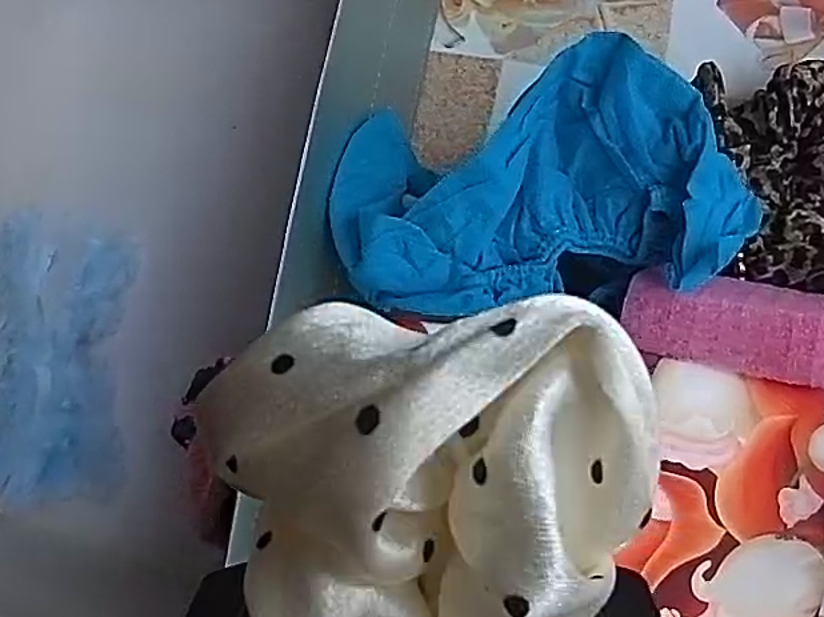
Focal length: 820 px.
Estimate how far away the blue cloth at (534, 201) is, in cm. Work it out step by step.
Real size ≈ 11.9 cm
Edge pixels: (342, 271), (718, 135)
Size in the image = √((718 - 342)² + (271 - 135)²) = 400 px
Distance from the camera = focal length × real size / size in the image = 820 × 11.9 / 400 = 24.4 cm
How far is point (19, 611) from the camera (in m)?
0.257
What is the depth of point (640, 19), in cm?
31.9
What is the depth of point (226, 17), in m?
0.363
